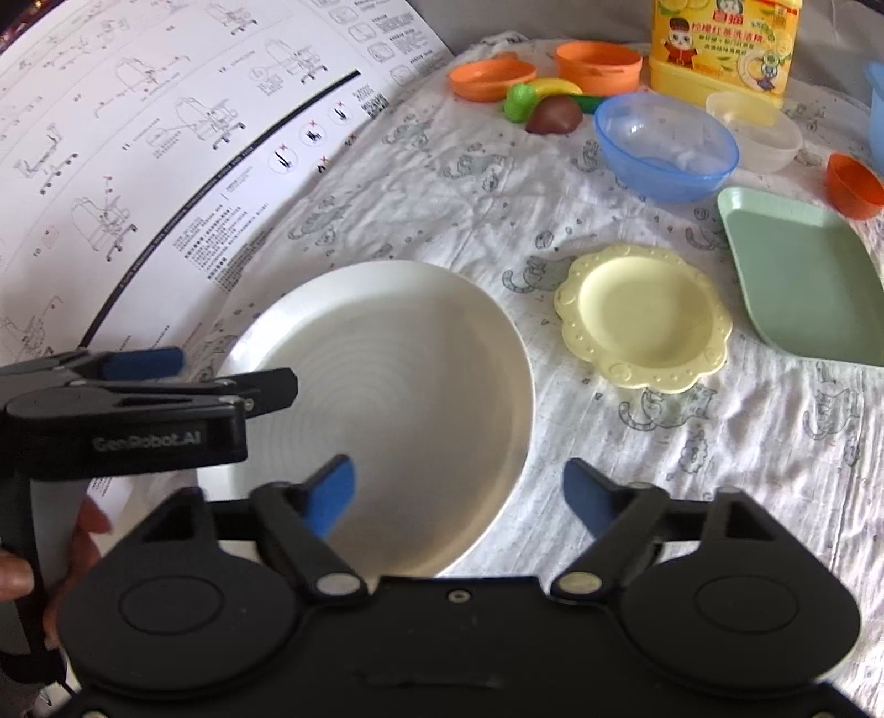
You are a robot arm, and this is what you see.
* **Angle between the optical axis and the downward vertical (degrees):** 33 deg
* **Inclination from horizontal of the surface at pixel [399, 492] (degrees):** 19 deg
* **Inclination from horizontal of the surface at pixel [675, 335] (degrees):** 6 deg
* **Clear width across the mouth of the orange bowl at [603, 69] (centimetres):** 8.8 centimeters
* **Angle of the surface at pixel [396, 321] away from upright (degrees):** 77 deg
